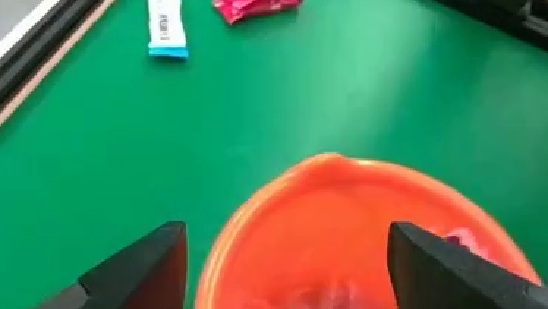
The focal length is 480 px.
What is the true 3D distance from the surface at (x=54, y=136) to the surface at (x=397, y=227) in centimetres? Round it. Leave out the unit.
32
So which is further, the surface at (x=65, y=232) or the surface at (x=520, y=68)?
surface at (x=520, y=68)
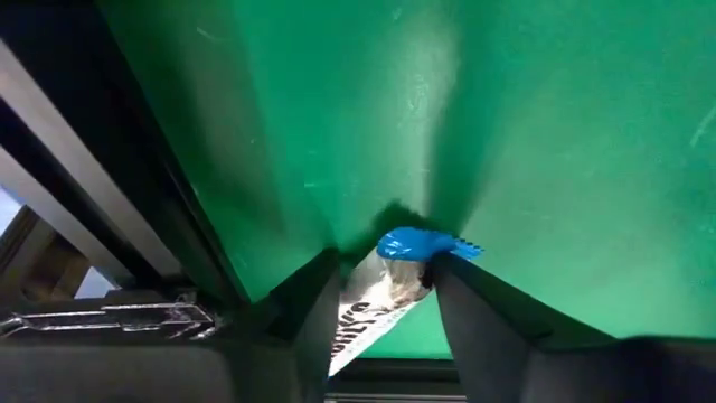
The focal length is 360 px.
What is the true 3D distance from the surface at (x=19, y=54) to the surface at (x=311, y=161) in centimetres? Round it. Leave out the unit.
5
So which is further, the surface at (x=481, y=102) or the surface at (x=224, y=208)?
surface at (x=224, y=208)
